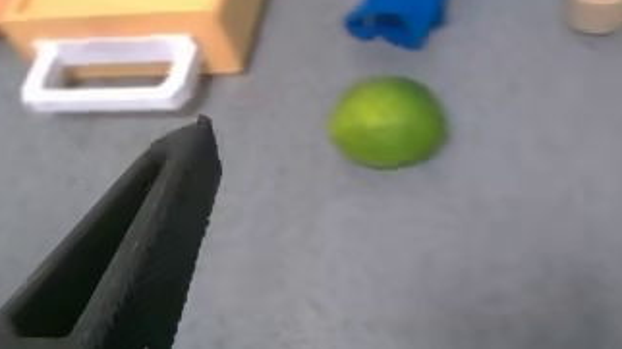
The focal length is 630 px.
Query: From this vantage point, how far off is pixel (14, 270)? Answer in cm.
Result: It's about 51.1 cm away.
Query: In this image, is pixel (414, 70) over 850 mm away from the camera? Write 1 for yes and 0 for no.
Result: 0
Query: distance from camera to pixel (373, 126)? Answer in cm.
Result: Maybe 43.3 cm.
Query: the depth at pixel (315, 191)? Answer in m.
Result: It's roughly 0.480 m from the lens.
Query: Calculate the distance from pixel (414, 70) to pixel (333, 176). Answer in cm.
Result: Around 11.9 cm, point to point.
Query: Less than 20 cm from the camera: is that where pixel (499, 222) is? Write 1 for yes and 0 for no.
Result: 0
